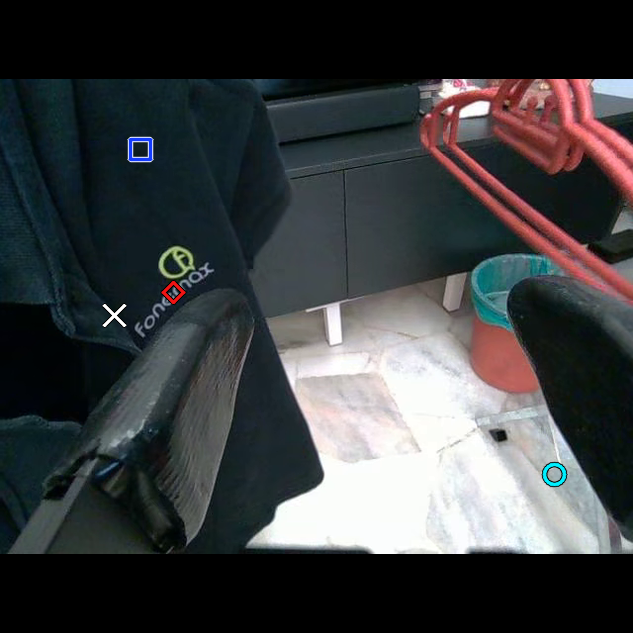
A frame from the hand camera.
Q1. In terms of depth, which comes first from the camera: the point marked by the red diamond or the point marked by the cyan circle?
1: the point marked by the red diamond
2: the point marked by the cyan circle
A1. 1

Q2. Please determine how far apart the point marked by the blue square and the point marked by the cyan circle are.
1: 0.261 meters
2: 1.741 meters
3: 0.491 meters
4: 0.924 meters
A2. 4

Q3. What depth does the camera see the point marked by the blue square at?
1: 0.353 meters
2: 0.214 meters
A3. 2

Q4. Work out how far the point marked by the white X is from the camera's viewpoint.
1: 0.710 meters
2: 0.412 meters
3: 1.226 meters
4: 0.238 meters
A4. 4

